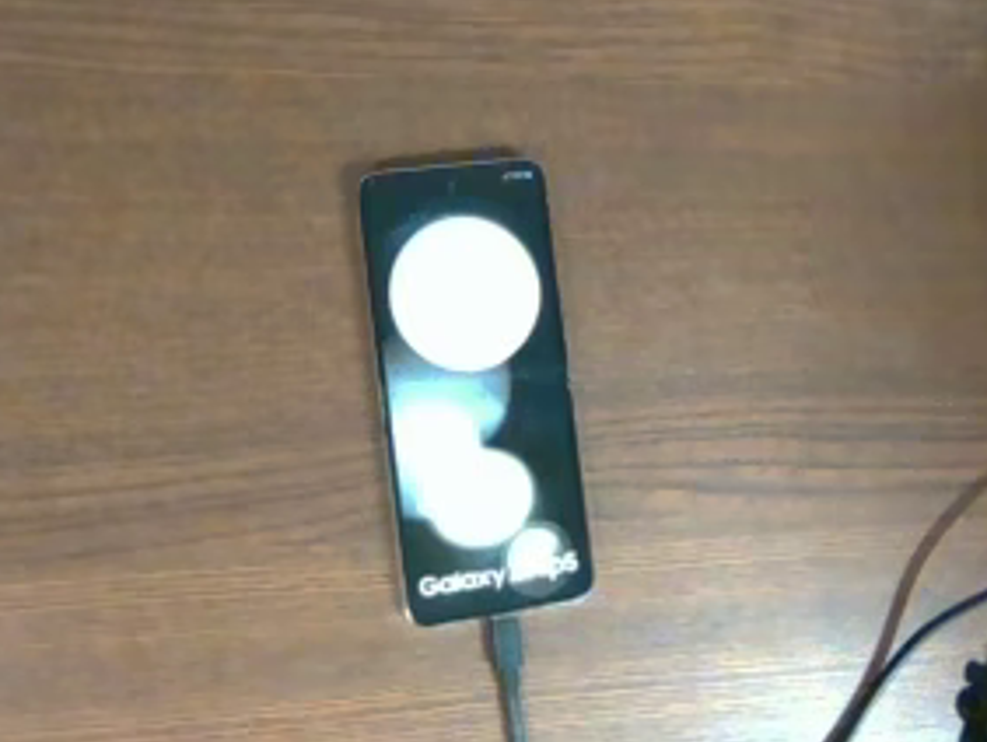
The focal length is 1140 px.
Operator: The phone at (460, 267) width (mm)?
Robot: 71mm.
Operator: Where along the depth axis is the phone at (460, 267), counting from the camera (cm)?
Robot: 42.0cm.
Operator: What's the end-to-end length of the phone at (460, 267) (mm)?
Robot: 164mm.
